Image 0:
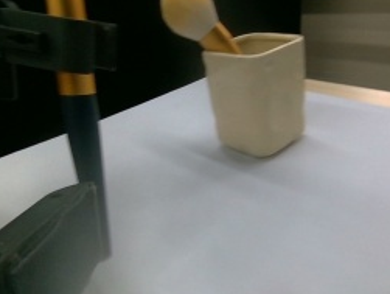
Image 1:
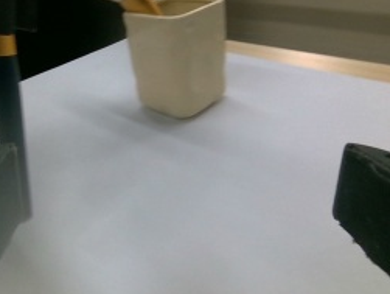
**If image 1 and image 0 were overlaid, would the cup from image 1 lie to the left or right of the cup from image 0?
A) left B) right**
A) left

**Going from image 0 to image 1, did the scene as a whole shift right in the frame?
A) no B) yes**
A) no

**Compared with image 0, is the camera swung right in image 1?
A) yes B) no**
A) yes

